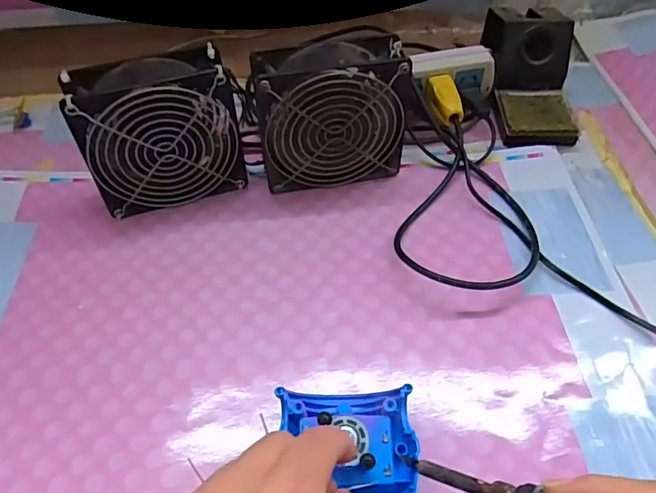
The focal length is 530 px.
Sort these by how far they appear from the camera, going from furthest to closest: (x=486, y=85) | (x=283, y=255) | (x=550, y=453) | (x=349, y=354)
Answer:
(x=486, y=85)
(x=283, y=255)
(x=349, y=354)
(x=550, y=453)

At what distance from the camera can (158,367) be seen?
0.369 metres

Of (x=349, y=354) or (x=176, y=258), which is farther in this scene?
(x=176, y=258)

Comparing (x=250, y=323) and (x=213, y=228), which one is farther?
(x=213, y=228)

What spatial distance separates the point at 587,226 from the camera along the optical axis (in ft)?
1.446

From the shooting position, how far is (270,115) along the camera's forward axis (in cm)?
41.0

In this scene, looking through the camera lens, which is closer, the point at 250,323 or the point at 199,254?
the point at 250,323

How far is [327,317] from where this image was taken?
39.0cm

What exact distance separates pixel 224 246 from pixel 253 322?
77 millimetres

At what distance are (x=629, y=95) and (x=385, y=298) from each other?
366 mm

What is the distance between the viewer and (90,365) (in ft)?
1.209

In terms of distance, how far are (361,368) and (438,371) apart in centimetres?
5.2

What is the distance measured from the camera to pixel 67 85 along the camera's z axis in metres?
0.388

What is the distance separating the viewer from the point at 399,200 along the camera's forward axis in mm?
466

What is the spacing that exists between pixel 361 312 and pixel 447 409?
0.091m

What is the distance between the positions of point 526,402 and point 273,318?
0.600ft

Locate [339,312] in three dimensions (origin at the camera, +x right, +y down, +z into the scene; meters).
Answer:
(0.008, 0.049, 0.393)

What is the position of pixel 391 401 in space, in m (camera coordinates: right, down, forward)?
(0.038, 0.092, 0.316)

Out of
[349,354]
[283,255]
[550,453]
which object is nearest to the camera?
[550,453]

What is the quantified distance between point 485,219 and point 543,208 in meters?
0.052

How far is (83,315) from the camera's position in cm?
39.5

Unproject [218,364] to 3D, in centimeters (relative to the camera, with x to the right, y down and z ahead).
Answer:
(-7.6, 8.3, 37.1)

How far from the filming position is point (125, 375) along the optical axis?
1.197ft
